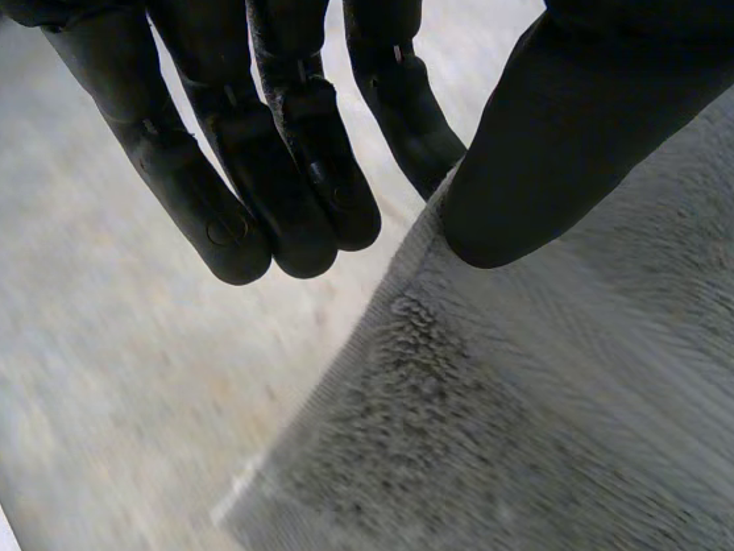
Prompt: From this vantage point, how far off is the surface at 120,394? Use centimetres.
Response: ~50.7cm.

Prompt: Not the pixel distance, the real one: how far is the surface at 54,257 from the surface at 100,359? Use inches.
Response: ~5.3in.

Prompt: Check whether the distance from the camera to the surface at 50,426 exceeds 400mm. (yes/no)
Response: Yes.

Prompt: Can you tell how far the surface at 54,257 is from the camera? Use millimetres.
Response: ~565mm.

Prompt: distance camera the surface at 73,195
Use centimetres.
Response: ~59.1cm.

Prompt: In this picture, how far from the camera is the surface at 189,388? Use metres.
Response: ~0.506m.

